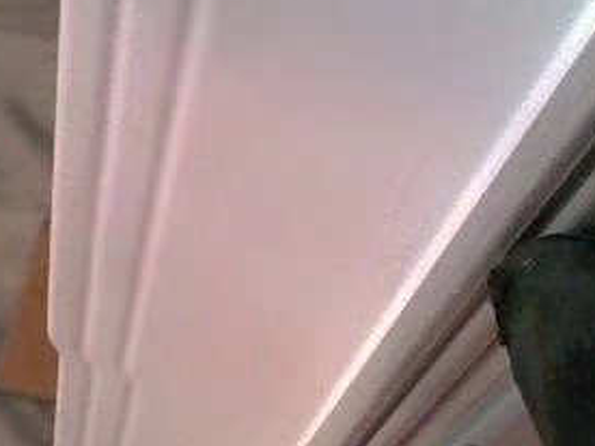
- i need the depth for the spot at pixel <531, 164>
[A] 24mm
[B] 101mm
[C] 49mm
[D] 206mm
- B
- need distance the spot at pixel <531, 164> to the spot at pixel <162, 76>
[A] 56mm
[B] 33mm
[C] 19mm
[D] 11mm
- A
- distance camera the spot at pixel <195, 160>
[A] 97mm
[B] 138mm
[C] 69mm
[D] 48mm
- B
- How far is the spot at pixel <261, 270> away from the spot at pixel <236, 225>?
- 10mm
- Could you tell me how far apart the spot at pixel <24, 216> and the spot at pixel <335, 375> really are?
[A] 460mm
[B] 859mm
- B
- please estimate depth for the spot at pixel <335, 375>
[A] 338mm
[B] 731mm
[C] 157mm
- C
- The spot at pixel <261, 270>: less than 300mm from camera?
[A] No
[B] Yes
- B
